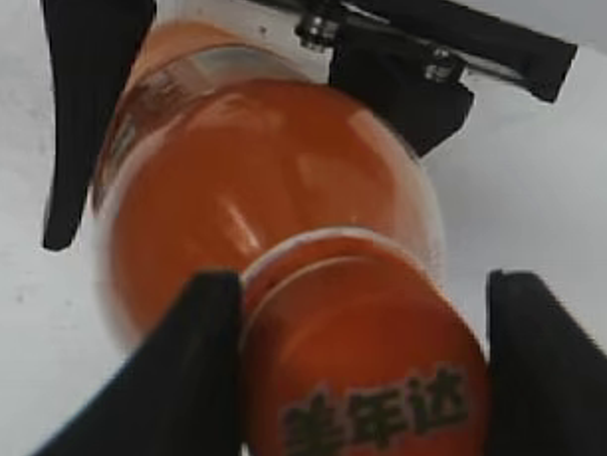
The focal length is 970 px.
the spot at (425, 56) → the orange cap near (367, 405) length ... 15.6 cm
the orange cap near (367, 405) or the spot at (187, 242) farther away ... the spot at (187, 242)
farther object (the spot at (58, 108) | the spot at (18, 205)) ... the spot at (18, 205)
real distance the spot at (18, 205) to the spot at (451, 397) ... 25.6 cm
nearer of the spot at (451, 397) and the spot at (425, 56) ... the spot at (451, 397)
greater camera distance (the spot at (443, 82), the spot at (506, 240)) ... the spot at (506, 240)
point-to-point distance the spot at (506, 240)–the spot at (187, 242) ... 24.3 cm
